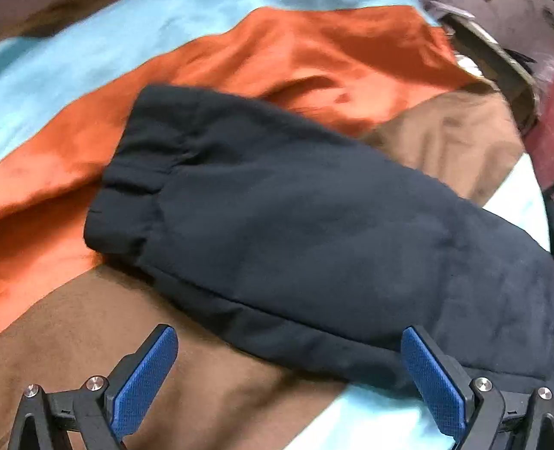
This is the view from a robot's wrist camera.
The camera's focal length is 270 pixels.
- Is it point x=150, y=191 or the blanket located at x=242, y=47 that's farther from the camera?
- The blanket located at x=242, y=47.
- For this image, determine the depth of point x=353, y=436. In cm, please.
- 11.3 centimeters.
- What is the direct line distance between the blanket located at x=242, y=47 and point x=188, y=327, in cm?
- 20.3 centimeters.
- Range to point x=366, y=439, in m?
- 0.113 meters.
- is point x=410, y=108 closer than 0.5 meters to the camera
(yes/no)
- Yes.
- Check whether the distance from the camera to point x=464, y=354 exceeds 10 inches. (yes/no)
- No.
